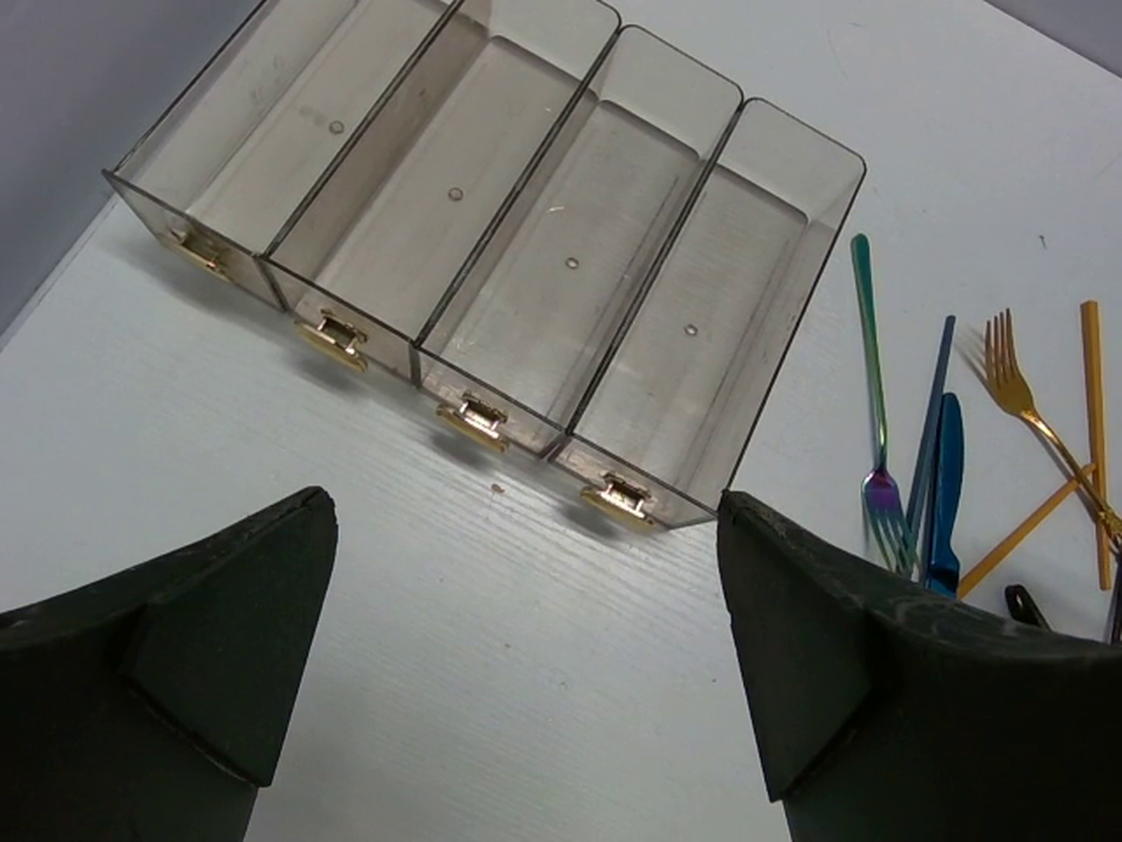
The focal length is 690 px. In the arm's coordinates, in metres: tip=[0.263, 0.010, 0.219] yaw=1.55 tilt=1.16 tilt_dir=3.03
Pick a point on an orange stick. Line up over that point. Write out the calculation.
Orange stick: at (1035, 521)
Where the gripper would land: (455, 570)
Gap right in the image ≈ 0.344 m
Gap up in the image ≈ 0.030 m
Image right, in the arm's axes = (cos(yaw), sin(yaw)) = (cos(1.55), sin(1.55)) = (0.021, 1.000)
Image up, in the arm's axes = (-sin(yaw), cos(yaw)) = (-1.000, 0.021)
Move = gap right × image right + gap up × image up = 0.344 × (0.021, 1.000) + 0.030 × (-1.000, 0.021) = (-0.023, 0.345) m
Target = tip + move = (0.263, 0.010) + (-0.023, 0.345) = (0.240, 0.355) m
Distance to move = √((-0.023)² + 0.345²) = 0.346 m
Lined up before moving (within 0.02 m)? 0.346 ≥ 0.02, so no
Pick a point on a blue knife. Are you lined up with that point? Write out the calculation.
Blue knife: at (945, 492)
Where the gripper would land: (455, 570)
Gap right in the image ≈ 0.285 m
Gap up in the image ≈ 0.047 m
Image right, in the arm's axes = (cos(yaw), sin(yaw)) = (cos(1.55), sin(1.55)) = (0.021, 1.000)
Image up, in the arm's axes = (-sin(yaw), cos(yaw)) = (-1.000, 0.021)
Move = gap right × image right + gap up × image up = 0.285 × (0.021, 1.000) + 0.047 × (-1.000, 0.021) = (-0.041, 0.286) m
Target = tip + move = (0.263, 0.010) + (-0.041, 0.286) = (0.222, 0.296) m
Distance to move = √((-0.041)² + 0.286²) = 0.289 m
Lined up (within 0.02 m)? 0.289 ≥ 0.02, so no
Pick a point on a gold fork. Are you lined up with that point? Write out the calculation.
Gold fork: at (1014, 372)
Where the gripper would land: (455, 570)
Gap right in the image ≈ 0.345 m
Gap up in the image ≈ 0.124 m
Image right, in the arm's axes = (cos(yaw), sin(yaw)) = (cos(1.55), sin(1.55)) = (0.021, 1.000)
Image up, in the arm's axes = (-sin(yaw), cos(yaw)) = (-1.000, 0.021)
Move = gap right × image right + gap up × image up = 0.345 × (0.021, 1.000) + 0.124 × (-1.000, 0.021) = (-0.117, 0.348) m
Target = tip + move = (0.263, 0.010) + (-0.117, 0.348) = (0.146, 0.358) m
Distance to move = √((-0.117)² + 0.348²) = 0.367 m
Lined up (within 0.02 m)? 0.367 ≥ 0.02, so no
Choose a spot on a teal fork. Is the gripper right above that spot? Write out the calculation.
Teal fork: at (866, 351)
Where the gripper would land: (455, 570)
Gap right in the image ≈ 0.244 m
Gap up in the image ≈ 0.133 m
Image right, in the arm's axes = (cos(yaw), sin(yaw)) = (cos(1.55), sin(1.55)) = (0.021, 1.000)
Image up, in the arm's axes = (-sin(yaw), cos(yaw)) = (-1.000, 0.021)
Move = gap right × image right + gap up × image up = 0.244 × (0.021, 1.000) + 0.133 × (-1.000, 0.021) = (-0.128, 0.247) m
Target = tip + move = (0.263, 0.010) + (-0.128, 0.247) = (0.135, 0.257) m
Distance to move = √((-0.128)² + 0.247²) = 0.278 m
Lined up (within 0.02 m)? 0.278 ≥ 0.02, so no
